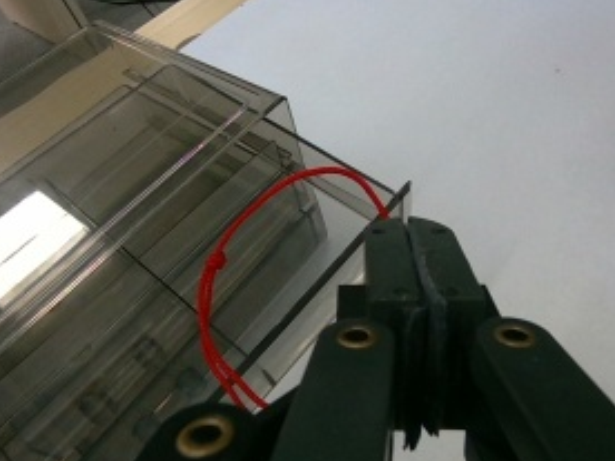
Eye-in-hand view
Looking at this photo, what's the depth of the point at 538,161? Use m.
Approximately 0.286 meters.
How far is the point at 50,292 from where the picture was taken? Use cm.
Approximately 16.4 centimeters.
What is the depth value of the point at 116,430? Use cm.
Approximately 21.4 centimeters.
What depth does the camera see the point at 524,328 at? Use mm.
Approximately 70 millimeters.
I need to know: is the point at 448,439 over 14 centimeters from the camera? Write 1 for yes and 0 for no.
1
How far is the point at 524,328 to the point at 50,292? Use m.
Approximately 0.147 meters.
